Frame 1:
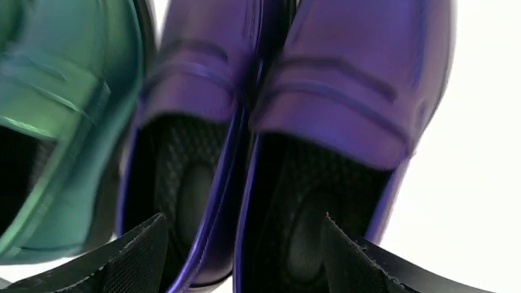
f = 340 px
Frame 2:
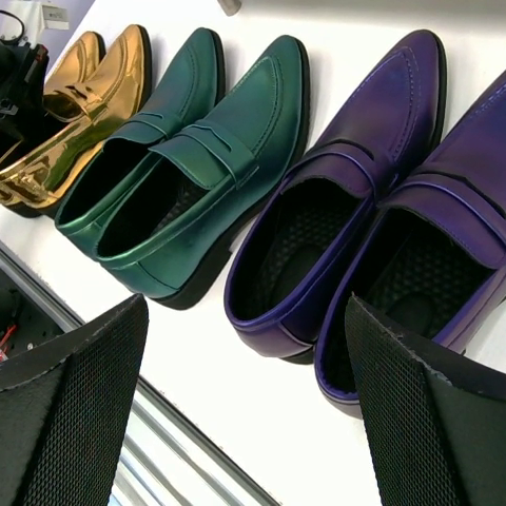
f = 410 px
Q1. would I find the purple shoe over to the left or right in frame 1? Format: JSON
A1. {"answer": "right"}

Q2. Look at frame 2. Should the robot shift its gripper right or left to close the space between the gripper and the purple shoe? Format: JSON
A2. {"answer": "right"}

